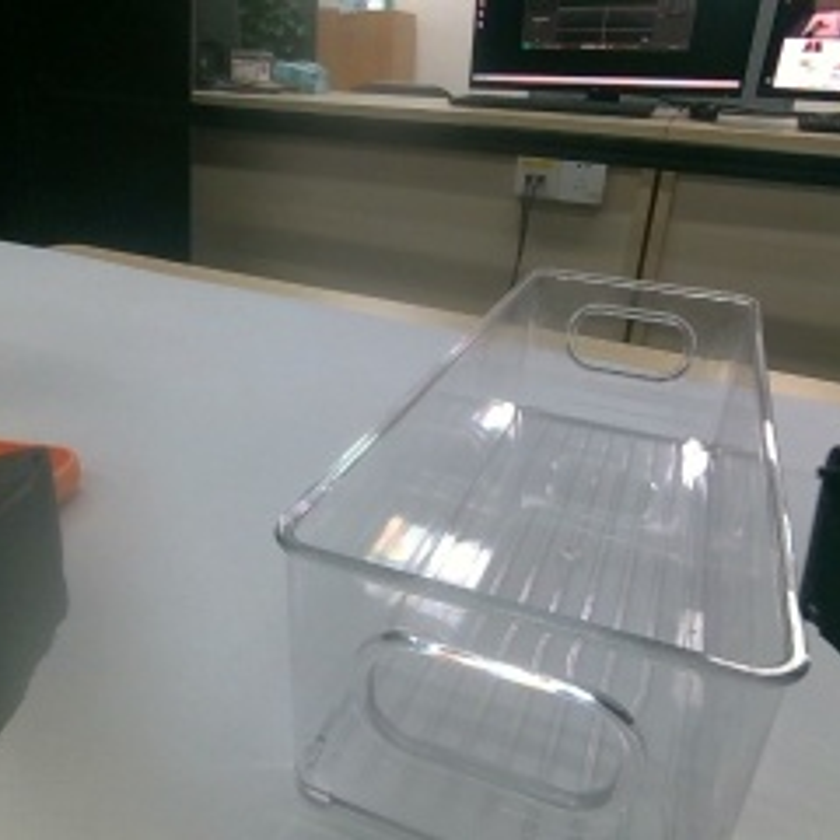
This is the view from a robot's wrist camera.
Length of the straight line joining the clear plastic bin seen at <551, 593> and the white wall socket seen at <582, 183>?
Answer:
1328 millimeters
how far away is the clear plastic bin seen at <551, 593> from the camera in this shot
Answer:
258 millimeters
